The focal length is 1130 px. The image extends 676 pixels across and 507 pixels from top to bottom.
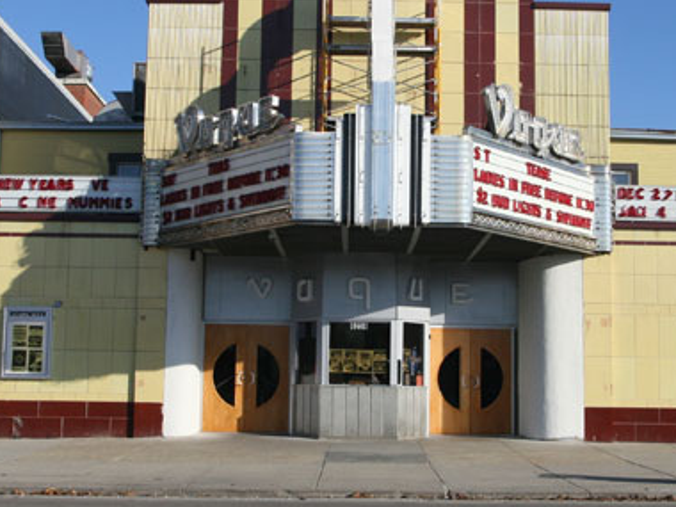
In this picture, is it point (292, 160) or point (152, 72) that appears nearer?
point (292, 160)

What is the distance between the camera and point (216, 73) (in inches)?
912

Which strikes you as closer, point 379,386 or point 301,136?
point 301,136

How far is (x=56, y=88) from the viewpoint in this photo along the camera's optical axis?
33.1 metres

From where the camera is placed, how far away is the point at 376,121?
1876 centimetres

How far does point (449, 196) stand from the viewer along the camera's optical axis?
742 inches

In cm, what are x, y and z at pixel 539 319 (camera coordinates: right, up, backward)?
(411, -134, -2288)

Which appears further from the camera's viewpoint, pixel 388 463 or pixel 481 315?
pixel 481 315

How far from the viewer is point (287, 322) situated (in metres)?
23.9

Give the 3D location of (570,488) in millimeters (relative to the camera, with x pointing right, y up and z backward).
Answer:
(3151, -3180, -15296)

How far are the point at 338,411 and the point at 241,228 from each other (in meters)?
4.54

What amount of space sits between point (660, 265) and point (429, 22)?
6881mm

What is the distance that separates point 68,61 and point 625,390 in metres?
23.8

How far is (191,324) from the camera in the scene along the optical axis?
76.4 feet

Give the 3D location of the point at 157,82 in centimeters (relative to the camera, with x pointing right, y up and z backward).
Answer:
(-368, 350, -2320)

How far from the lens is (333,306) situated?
74.6 feet

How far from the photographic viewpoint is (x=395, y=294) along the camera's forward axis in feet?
74.5

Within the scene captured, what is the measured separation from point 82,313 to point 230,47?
6.20 m

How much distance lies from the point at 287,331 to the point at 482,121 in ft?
19.7

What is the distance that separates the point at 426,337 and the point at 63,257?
24.8 feet

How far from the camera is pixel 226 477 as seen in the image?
16.4 metres
